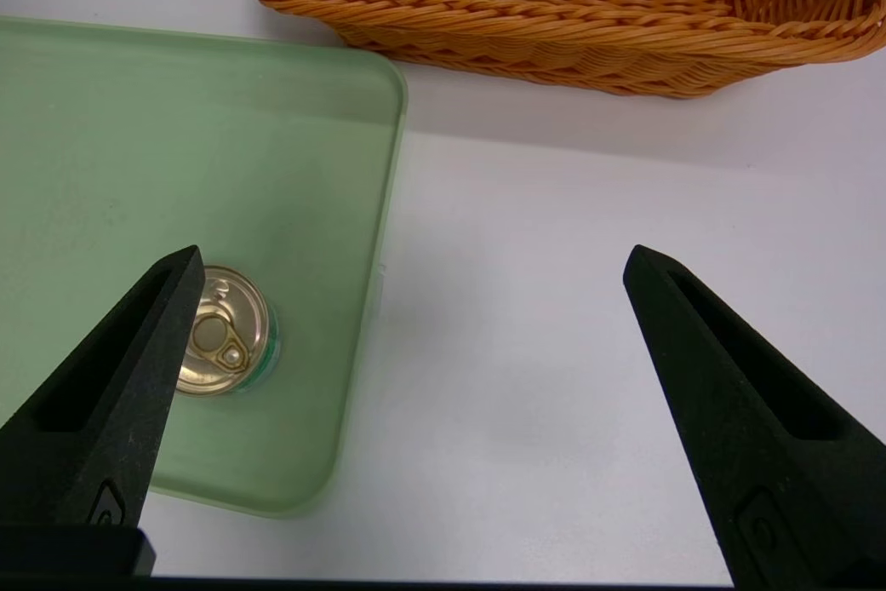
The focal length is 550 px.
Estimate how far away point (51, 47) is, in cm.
37.2
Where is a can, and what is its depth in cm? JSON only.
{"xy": [233, 349], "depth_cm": 27.1}
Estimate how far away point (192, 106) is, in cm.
34.9
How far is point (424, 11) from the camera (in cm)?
24.7
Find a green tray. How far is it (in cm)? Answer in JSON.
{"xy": [43, 151], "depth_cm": 35.1}
